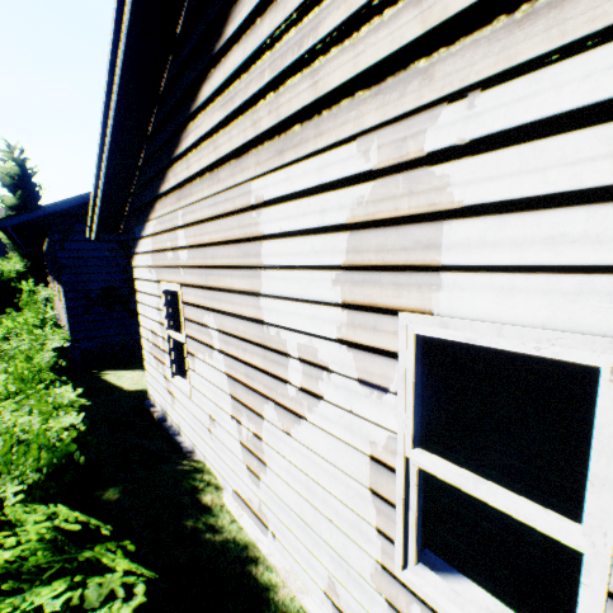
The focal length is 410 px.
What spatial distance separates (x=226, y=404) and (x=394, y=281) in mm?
2965

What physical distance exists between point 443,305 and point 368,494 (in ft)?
4.45

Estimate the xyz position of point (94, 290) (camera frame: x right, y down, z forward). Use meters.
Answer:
(-6.25, -0.43, 12.02)

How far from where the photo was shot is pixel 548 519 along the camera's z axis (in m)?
1.55

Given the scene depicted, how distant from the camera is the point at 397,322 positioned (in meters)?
2.17

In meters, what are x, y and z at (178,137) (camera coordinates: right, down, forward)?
(-1.49, -1.93, 4.91)

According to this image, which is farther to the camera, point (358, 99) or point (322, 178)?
point (322, 178)

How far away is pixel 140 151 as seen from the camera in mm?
6323

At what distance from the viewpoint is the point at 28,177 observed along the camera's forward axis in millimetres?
34356

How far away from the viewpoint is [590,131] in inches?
54.6

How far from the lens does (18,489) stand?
7.36ft

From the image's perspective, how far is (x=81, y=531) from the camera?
3.15 m

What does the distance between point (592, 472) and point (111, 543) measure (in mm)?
2412

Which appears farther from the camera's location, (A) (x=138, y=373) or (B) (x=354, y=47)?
(A) (x=138, y=373)

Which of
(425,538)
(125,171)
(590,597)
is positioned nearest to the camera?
(590,597)

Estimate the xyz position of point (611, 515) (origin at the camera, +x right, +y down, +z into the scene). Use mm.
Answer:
(1062, 733, 1361)

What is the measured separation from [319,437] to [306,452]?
0.27 metres

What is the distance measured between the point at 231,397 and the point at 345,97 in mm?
3094

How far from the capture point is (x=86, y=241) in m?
11.9

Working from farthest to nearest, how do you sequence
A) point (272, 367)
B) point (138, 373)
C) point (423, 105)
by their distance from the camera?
point (138, 373)
point (272, 367)
point (423, 105)

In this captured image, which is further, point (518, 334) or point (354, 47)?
point (354, 47)

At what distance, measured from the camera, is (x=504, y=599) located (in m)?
3.20

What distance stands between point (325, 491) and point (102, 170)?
6.05 m
